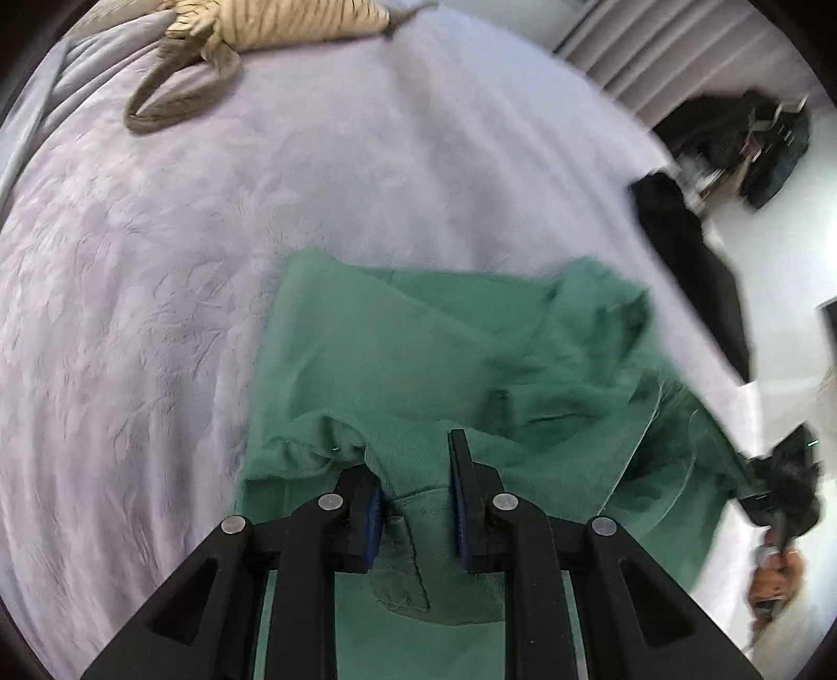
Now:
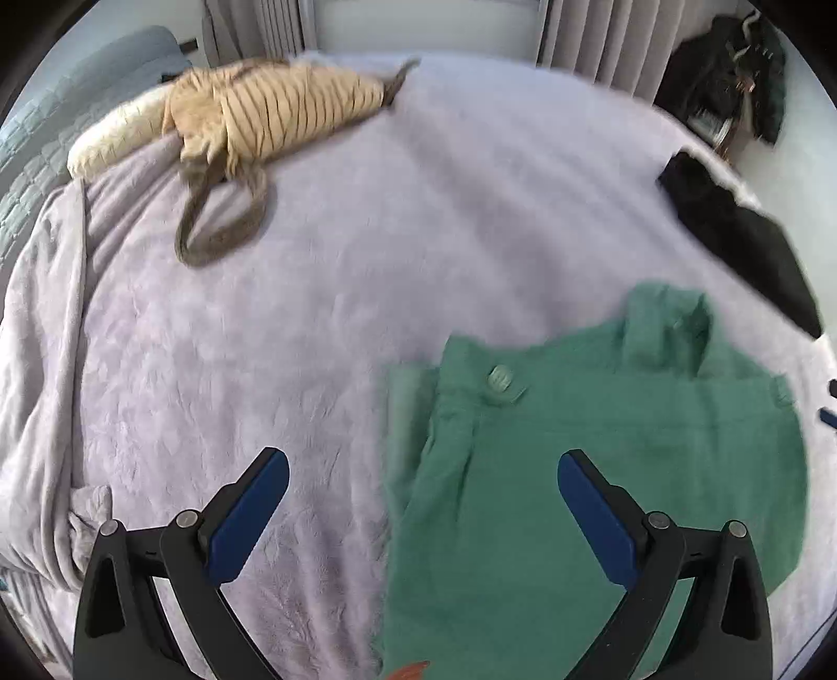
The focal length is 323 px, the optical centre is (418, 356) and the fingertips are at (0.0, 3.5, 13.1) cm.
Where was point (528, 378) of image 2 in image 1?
[439, 300]
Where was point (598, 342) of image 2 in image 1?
[526, 292]
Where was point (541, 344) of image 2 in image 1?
[464, 273]
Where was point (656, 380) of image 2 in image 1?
[580, 350]
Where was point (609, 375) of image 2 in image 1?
[531, 326]
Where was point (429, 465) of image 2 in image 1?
[304, 362]
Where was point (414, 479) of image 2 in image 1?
[285, 376]
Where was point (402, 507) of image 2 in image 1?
[265, 408]
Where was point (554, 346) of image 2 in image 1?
[477, 279]
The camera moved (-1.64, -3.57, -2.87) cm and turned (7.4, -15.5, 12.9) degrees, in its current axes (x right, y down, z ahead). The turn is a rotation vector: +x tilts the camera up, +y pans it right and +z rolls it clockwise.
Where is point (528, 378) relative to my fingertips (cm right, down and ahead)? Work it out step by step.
Match in image 1: (439, 300)
Lens distortion: small
With the camera's turn undone = (439, 300) rotated by (-7.4, 15.5, -12.9) degrees = (520, 327)
Parallax in y = 327 - 378 = -51 px
Pixels from centre = 327 - 356 = -29 px
Depth = (focal length × move down - pixels from centre × move ahead) / parallax = (323 × (-3.57) - (-29) × (-2.87)) / (-51) = (-1153.11 - 83.23) / (-51) = -1236.34 / (-51) = 24.2 cm
Right of the camera ≈ 8.5 cm
Down from the camera ≈ 1.7 cm
From the fingertips = (right, down, depth) - fingertips = (8.5, 1.7, 24.2) - (0.0, 3.5, 13.1) = (8.5, -1.8, 11.1) cm
Would closing now pinch that exact spot? no
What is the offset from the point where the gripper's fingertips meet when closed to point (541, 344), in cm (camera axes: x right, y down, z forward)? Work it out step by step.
Match in image 1: (464, 273)
Lens distortion: small
With the camera's turn undone = (464, 273) rotated by (-7.4, 15.5, -12.9) degrees = (539, 293)
Parallax in y = 293 - 344 = -51 px
Pixels from centre = 293 - 356 = -63 px
Depth = (focal length × move down - pixels from centre × move ahead) / parallax = (323 × (-3.57) - (-63) × (-2.87)) / (-51) = (-1153.11 - 180.81) / (-51) = -1333.92 / (-51) = 26.2 cm
Right of the camera ≈ 10.5 cm
Down from the camera ≈ -1.0 cm
From the fingertips = (right, down, depth) - fingertips = (10.5, -1.0, 26.2) - (0.0, 3.5, 13.1) = (10.5, -4.5, 13.1) cm
Would closing now pinch that exact spot? no
